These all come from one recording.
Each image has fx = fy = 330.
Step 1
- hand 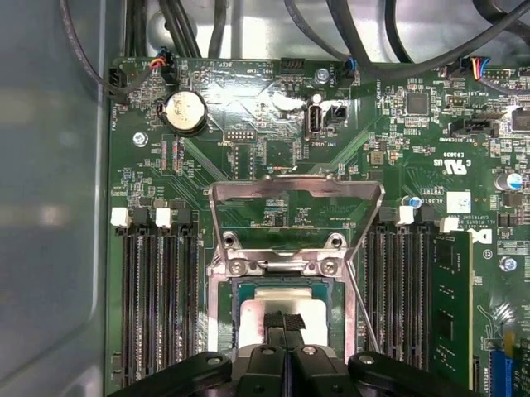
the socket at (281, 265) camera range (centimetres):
17
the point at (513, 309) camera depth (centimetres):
18
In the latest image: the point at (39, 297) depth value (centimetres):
12
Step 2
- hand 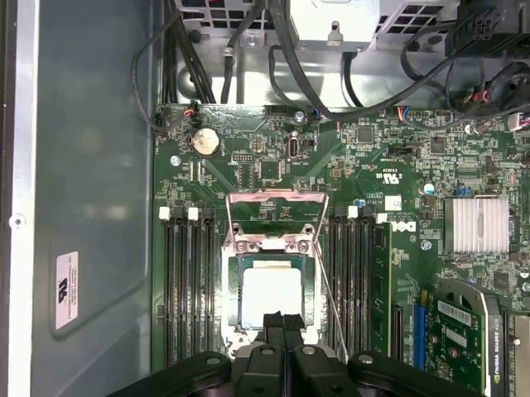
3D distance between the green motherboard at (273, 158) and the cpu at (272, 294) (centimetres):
10
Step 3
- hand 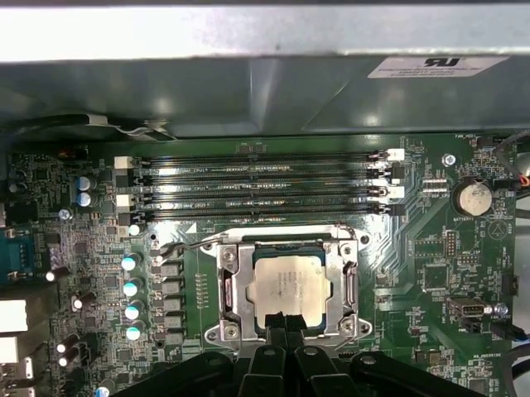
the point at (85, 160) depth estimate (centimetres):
19
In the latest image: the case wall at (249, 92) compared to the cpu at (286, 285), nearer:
case wall
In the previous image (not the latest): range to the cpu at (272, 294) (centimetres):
25
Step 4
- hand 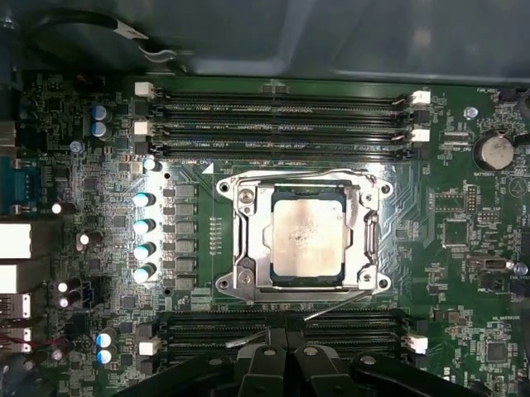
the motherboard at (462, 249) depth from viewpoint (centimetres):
20
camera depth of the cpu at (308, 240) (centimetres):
19
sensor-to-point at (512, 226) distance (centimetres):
20
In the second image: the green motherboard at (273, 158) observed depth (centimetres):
26
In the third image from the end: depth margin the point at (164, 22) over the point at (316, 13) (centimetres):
9
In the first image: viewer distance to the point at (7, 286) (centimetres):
11
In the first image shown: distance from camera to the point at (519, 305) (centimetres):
18
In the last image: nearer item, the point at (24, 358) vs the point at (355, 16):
point at (355, 16)
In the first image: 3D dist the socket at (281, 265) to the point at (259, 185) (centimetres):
4
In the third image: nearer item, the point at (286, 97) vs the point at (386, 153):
point at (286, 97)
